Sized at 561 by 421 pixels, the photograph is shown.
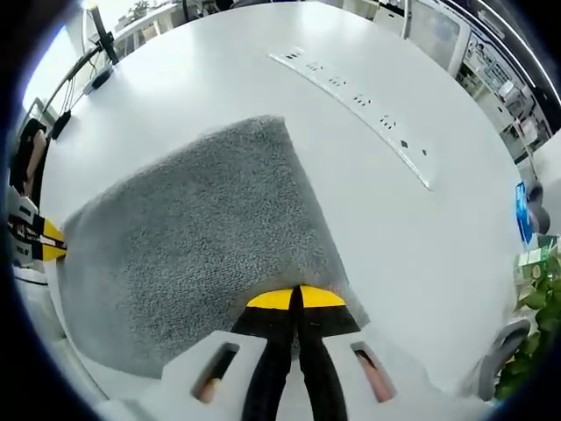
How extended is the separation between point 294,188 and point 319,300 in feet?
0.238

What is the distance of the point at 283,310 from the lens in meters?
0.084

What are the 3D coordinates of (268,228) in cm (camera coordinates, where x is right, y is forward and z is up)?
(-1.3, 11.6, -1.5)

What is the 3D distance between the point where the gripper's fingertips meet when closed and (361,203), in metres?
0.078

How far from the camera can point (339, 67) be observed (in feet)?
0.702

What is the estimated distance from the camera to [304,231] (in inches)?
4.64

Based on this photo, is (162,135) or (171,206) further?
(162,135)

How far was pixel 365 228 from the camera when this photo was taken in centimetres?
14.2

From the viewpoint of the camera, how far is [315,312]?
78 mm

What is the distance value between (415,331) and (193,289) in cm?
19.6

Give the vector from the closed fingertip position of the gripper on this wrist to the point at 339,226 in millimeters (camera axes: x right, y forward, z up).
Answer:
(27, 13, 38)

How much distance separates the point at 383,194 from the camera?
0.153 metres

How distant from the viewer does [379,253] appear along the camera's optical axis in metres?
0.136

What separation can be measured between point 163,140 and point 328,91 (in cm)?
19.4

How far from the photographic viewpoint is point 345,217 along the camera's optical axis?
14.3 centimetres

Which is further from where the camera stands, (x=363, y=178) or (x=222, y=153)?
(x=363, y=178)

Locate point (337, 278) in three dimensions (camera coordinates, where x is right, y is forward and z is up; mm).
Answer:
(32, 115, -50)

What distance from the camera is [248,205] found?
0.118 metres

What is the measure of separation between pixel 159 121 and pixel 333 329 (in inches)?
9.65

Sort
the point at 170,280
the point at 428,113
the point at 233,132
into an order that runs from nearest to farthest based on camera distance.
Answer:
the point at 170,280, the point at 233,132, the point at 428,113

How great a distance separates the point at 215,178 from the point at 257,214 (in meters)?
0.039

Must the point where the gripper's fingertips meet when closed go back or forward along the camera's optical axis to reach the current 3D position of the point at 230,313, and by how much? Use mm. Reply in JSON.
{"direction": "back", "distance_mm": 25}

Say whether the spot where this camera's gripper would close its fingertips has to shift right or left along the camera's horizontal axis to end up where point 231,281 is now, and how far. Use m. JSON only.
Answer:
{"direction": "left", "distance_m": 0.048}

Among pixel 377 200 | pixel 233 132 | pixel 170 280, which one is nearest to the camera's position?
pixel 170 280

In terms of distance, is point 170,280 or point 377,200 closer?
point 170,280

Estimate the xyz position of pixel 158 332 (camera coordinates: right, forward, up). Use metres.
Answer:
(-0.103, 0.091, -0.101)

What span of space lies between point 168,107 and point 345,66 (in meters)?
0.257
